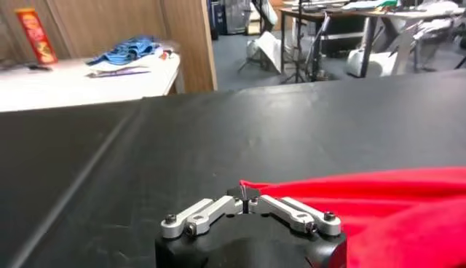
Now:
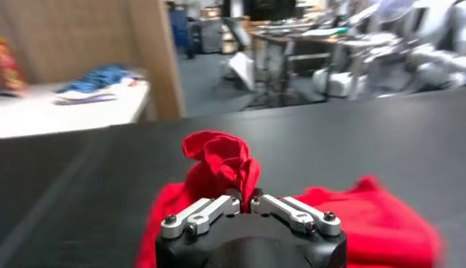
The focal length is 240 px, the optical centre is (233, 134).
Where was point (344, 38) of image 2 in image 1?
[393, 10]
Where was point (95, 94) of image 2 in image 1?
[126, 66]
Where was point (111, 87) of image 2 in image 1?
[143, 59]
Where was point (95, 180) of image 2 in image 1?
[133, 156]
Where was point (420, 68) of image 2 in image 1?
out of view
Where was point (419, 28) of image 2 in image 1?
out of view
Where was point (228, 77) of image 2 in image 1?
[254, 58]
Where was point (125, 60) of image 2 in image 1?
[154, 35]
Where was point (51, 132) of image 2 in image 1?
[82, 104]
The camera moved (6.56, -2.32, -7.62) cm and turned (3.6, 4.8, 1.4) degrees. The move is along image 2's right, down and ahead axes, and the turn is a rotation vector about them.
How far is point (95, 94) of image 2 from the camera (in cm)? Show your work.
In image 1: (126, 66)
Lens distortion: small
Corrected for the turn = (126, 66) rotated by (-3.6, -4.8, -1.4) degrees = (101, 82)
Shift in y = 82 − 94 = -12 px
Pixels from centre = 82 − 134 = -52 px
Depth = (focal length × move down − pixels from centre × move ahead) ÷ shift = (240 × (-2.32) − (-52) × (-7.62)) ÷ (-12) = (-556.8 − 396.24) ÷ (-12) = -953.04 ÷ (-12) = 79.4 cm
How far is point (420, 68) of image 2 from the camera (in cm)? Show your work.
In image 1: out of view, so can't triangulate
Depth by eye ≈ 174.9 cm
